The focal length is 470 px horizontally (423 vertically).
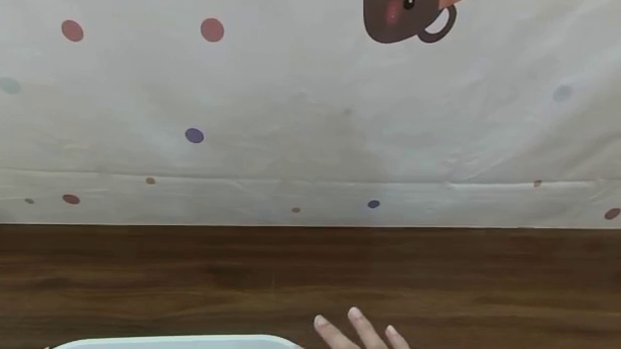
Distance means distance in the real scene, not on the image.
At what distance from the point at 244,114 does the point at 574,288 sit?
1.465 ft

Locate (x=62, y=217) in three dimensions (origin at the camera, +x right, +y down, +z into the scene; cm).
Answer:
(-32.3, 6.3, 60.6)

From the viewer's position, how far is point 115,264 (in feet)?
1.863

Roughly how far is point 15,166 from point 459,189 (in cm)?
51.9

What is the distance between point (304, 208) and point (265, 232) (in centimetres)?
7.8

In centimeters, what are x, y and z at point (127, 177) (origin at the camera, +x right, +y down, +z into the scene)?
(-21.6, 0.4, 54.9)

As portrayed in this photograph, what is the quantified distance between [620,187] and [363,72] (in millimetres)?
399

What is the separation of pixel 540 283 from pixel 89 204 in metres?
0.567

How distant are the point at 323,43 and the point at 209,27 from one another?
10.1cm

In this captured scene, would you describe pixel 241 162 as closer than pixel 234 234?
Yes

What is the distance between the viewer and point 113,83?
448mm

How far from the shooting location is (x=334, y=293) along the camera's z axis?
54.2 centimetres

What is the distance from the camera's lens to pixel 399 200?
59.3 centimetres

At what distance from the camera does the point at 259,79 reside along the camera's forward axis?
1.466 ft

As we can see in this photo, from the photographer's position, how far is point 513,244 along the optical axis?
639 mm

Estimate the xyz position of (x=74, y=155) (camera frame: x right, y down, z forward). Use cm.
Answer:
(-26.2, -2.3, 51.8)

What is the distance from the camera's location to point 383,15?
402 millimetres

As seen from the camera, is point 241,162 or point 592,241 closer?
point 241,162

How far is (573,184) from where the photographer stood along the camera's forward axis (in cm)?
58.8

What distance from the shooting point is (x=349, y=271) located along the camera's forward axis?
575 millimetres
